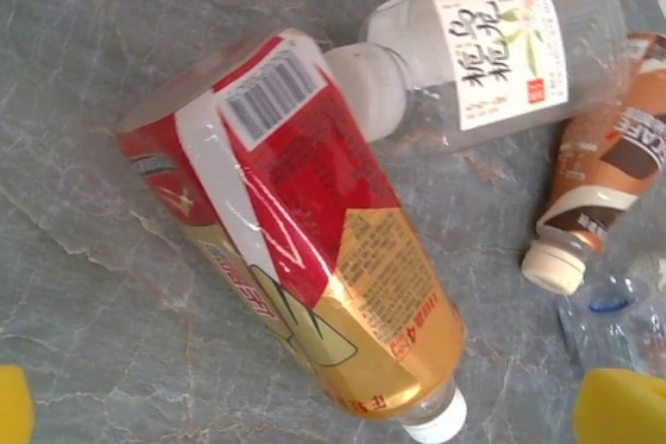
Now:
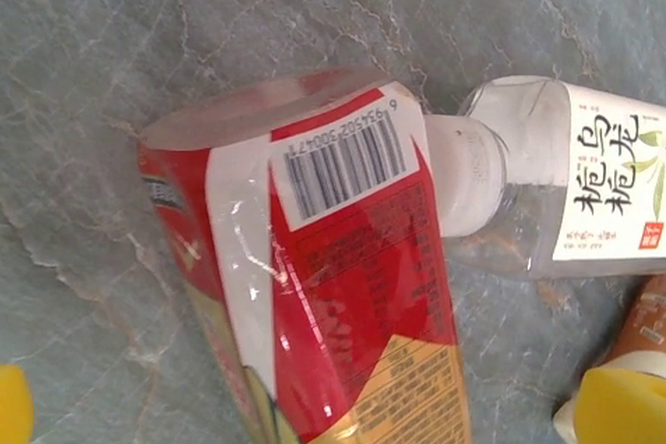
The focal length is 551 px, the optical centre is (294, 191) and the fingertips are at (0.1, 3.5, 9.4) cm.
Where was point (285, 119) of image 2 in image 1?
[219, 76]
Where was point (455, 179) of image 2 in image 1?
[365, 90]
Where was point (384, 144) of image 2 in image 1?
[295, 73]
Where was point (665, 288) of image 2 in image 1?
[575, 135]
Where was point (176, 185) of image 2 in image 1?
[157, 149]
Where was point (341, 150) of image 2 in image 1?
[266, 85]
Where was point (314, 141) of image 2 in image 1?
[244, 84]
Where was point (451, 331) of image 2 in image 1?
[392, 198]
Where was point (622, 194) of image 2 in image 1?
[500, 65]
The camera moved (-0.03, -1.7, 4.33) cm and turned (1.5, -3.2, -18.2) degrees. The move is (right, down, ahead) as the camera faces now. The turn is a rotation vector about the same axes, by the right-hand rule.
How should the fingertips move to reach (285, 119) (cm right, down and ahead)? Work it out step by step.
Match in image 1: (219, 76)
Lens distortion: small
Without the rotation = (219, 76) rotated by (-1.5, 3.2, 18.2) degrees = (287, 79)
Shift in y = 79 - 119 = -40 px
Pixels from centre = 79 - 191 = -112 px
Depth = (focal length · move down - pixels from centre · move ahead) / shift = (551 · (-1.7) - (-112) · 4.33) / (-40) = (-936.7 - (-484.96)) / (-40) = -451.74 / (-40) = 11.3 cm
Right of the camera = (x - centre x) · depth / focal length = (285 - 294) · 11.3 / 551 = -0.2 cm
Down from the camera = (y - centre y) · depth / focal length = (119 - 191) · 11.3 / 551 = -1.5 cm
From the fingertips = (right, down, depth) - fingertips = (-0.2, -1.5, 11.3) - (0.1, 3.5, 9.4) = (-0.3, -5.0, 1.9) cm
Between the fingers? no
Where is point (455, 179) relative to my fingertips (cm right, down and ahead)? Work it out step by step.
Match in image 1: (365, 90)
Lens distortion: small
Without the rotation = (365, 90) rotated by (-1.5, 3.2, 18.2) degrees = (422, 136)
Shift in y = 136 - 179 = -43 px
Pixels from centre = 136 - 191 = -55 px
Depth = (focal length · move down - pixels from centre · move ahead) / shift = (551 · (-1.7) - (-55) · 4.33) / (-43) = (-936.7 - (-238.15)) / (-43) = -698.55 / (-43) = 16.2 cm
Right of the camera = (x - centre x) · depth / focal length = (455 - 294) · 16.2 / 551 = 4.7 cm
Down from the camera = (y - centre y) · depth / focal length = (179 - 191) · 16.2 / 551 = -0.4 cm
From the fingertips = (right, down, depth) - fingertips = (4.7, -0.4, 16.2) - (0.1, 3.5, 9.4) = (4.6, -3.9, 6.8) cm
Between the fingers? no
